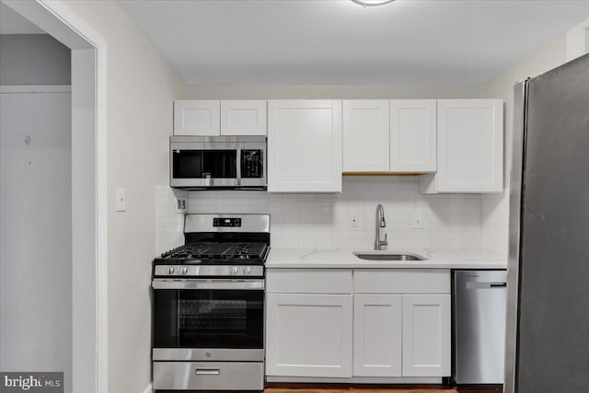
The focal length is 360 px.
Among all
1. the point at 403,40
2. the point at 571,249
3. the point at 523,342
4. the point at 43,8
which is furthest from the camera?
the point at 403,40

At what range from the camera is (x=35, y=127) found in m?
2.03

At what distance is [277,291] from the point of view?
2.48m

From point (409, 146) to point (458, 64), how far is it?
0.70 metres

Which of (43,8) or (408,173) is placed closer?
(43,8)

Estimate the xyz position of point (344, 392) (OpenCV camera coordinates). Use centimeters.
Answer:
(33, 131, 243)

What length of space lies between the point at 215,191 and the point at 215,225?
0.30 m

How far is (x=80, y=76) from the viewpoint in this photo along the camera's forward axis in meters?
1.67

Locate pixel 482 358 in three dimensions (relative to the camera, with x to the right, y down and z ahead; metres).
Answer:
(1.24, 1.07, 2.40)

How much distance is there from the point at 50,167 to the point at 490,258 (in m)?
2.90

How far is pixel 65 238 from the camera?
2.03 m

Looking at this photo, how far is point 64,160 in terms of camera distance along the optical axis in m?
2.02

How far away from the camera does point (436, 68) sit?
110 inches

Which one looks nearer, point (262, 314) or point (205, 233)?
point (262, 314)

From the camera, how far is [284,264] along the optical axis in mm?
2457

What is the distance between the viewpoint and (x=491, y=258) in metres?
2.62

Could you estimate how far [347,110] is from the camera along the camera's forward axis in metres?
2.77

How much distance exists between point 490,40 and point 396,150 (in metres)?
0.91

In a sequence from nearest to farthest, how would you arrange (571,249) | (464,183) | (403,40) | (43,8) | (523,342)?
(571,249), (523,342), (43,8), (403,40), (464,183)

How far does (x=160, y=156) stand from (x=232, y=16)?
1064mm

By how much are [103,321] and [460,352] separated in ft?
7.08

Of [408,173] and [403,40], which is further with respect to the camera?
[408,173]

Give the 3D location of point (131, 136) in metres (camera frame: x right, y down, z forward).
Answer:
(-0.90, -0.33, 2.02)
